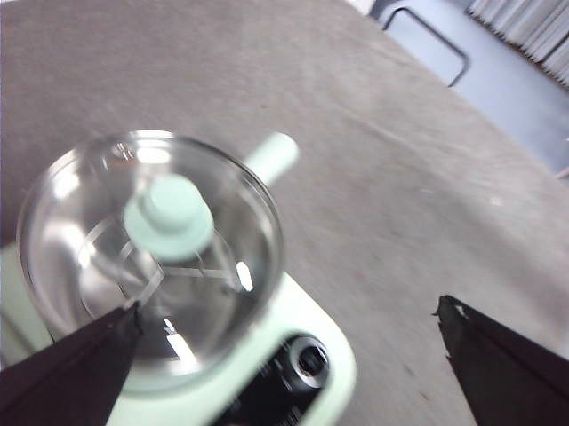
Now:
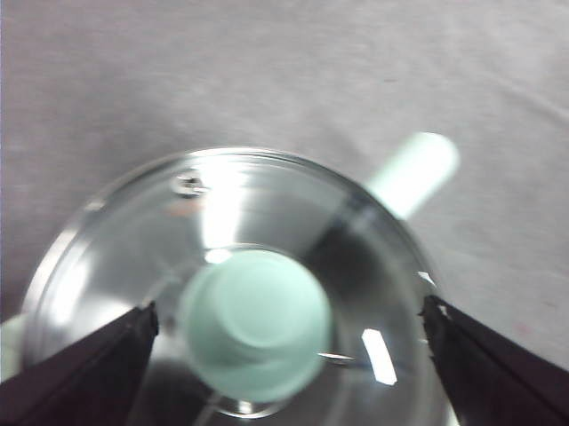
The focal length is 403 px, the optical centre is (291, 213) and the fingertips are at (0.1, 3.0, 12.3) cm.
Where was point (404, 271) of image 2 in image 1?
[262, 209]
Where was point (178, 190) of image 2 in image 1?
[117, 154]
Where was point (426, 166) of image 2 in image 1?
[278, 153]
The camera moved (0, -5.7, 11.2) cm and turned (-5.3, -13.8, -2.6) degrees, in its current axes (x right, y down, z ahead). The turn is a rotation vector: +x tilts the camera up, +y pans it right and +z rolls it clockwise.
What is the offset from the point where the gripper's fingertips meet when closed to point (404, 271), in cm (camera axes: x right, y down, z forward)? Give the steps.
Same point in image 1: (262, 209)
Lens distortion: small
Without the rotation = (262, 209) rotated by (5.3, 13.8, 2.6) degrees = (361, 172)
Parallax in y = 172 - 271 = -99 px
Pixels from centre = 172 - 213 = -41 px
Depth = (focal length × move down - pixels from centre × move ahead) / parallax = (403 × (-5.7) - (-41) × 11.2) / (-99) = (-2297.1 - (-459.2)) / (-99) = -1837.9 / (-99) = 18.6 cm
Right of the camera = (x - centre x) × depth / focal length = (404 - 291) × 18.6 / 403 = 5.2 cm
Down from the camera = (y - centre y) × depth / focal length = (271 - 213) × 18.6 / 403 = 2.7 cm
From the fingertips = (right, down, depth) - fingertips = (5.2, 2.7, 18.6) - (0.1, 3.0, 12.3) = (5.1, -0.3, 6.3) cm
Between the fingers? no
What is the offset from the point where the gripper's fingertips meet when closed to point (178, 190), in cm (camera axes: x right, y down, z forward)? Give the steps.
Same point in image 1: (117, 154)
Lens distortion: small
Without the rotation = (117, 154) rotated by (5.3, 13.8, 2.6) degrees = (225, 115)
Parallax in y = 115 - 190 = -75 px
Pixels from centre = 115 - 213 = -98 px
Depth = (focal length × move down - pixels from centre × move ahead) / parallax = (403 × (-5.7) - (-98) × 11.2) / (-75) = (-2297.1 - (-1097.6)) / (-75) = -1199.5 / (-75) = 16.0 cm
Right of the camera = (x - centre x) × depth / focal length = (178 - 291) × 16.0 / 403 = -4.5 cm
Down from the camera = (y - centre y) × depth / focal length = (190 - 213) × 16.0 / 403 = -0.9 cm
From the fingertips = (right, down, depth) - fingertips = (-4.5, -0.9, 16.0) - (0.1, 3.0, 12.3) = (-4.6, -3.9, 3.7) cm
Between the fingers? no
